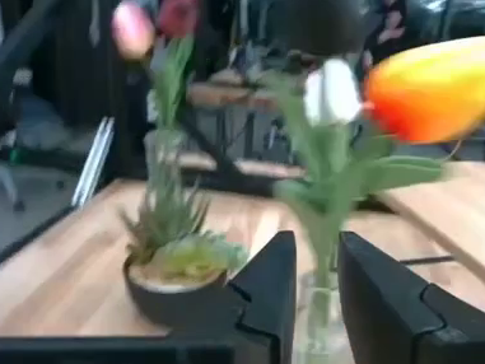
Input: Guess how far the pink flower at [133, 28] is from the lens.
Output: 396 mm
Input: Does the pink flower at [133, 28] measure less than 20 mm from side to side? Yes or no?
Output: No
